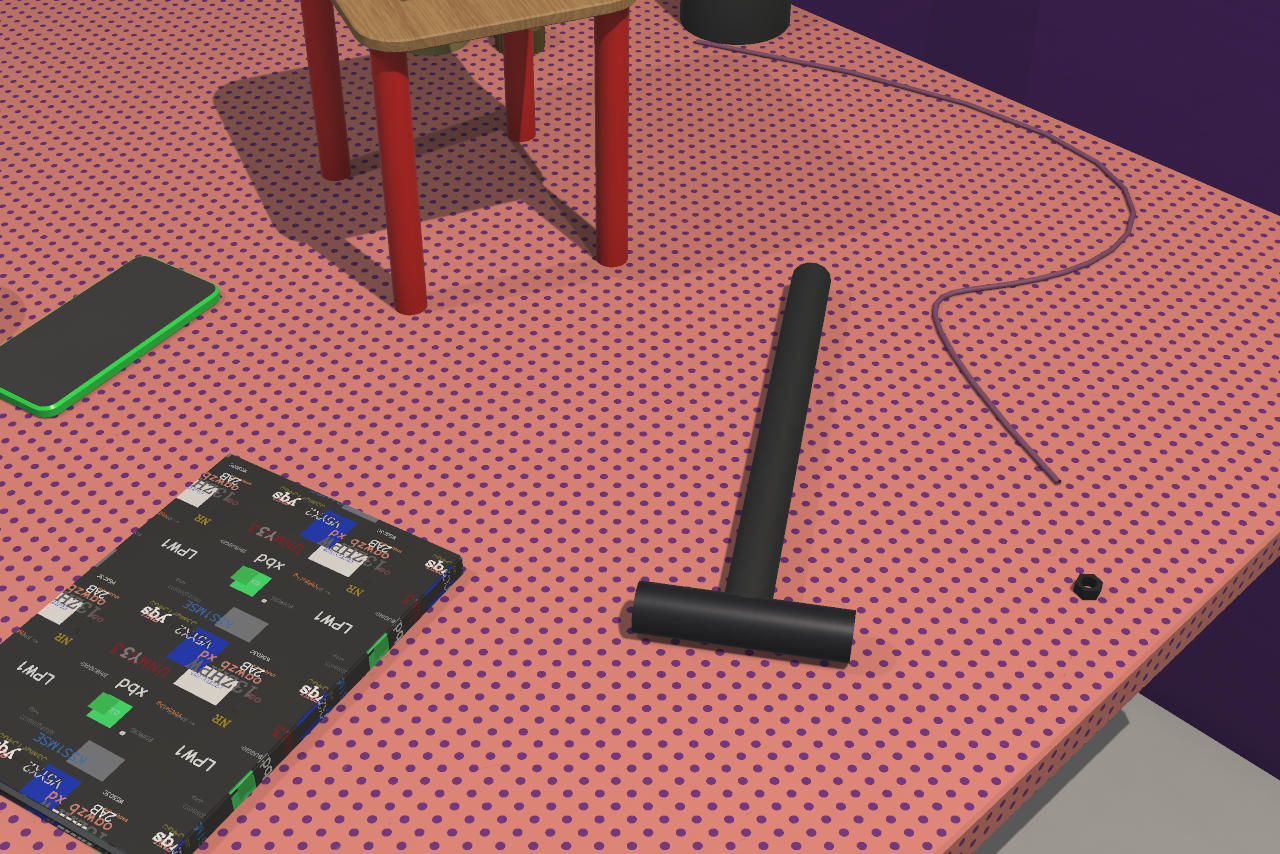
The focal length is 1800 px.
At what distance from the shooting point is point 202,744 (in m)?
0.840

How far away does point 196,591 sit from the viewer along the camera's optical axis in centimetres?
91.7

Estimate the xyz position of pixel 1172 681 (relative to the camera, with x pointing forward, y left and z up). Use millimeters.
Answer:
(1834, -544, -260)

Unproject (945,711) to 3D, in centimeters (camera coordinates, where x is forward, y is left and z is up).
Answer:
(87.6, -14.9, -13.9)

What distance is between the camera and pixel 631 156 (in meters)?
1.271

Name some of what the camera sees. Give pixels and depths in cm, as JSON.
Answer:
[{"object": "hammer", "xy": [763, 519], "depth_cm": 94.4}]

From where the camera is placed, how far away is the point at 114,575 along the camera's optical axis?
926 mm

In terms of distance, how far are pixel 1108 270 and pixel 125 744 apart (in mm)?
684

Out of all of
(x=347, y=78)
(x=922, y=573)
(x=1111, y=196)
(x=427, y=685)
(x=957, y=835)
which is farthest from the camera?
(x=347, y=78)

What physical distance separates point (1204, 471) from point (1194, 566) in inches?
3.18

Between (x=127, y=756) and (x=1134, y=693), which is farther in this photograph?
(x=1134, y=693)

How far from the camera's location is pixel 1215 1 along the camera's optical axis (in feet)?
4.739

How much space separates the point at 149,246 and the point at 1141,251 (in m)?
0.653

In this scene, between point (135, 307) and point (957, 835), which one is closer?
point (957, 835)

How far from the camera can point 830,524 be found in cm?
97.9

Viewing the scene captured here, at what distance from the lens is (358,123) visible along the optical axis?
4.276 feet

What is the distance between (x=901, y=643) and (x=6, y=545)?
476 millimetres

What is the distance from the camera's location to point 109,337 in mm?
1089
